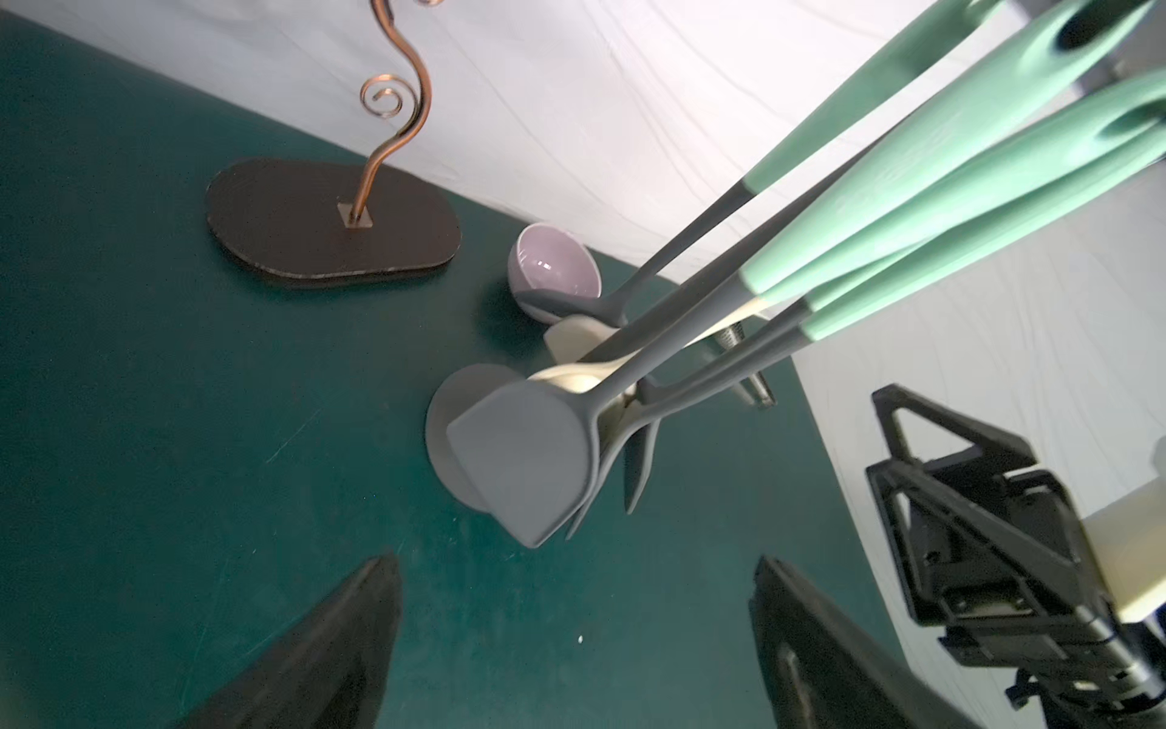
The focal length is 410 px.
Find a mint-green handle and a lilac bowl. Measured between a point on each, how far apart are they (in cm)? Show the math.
Mint-green handle: at (1018, 77), depth ≈ 10.0 cm
Lilac bowl: at (548, 262), depth ≈ 50.0 cm
Offset in the image plane ≈ 14.8 cm
Depth offset = 50.0 - 10.0 = 40.0 cm
Total distance = √(offset in the image plane² + depth offset²) = √(14.8² + 40.0²) = 42.7 cm
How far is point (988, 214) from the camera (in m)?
0.130
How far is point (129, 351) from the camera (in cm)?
27.4
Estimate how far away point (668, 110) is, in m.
0.466
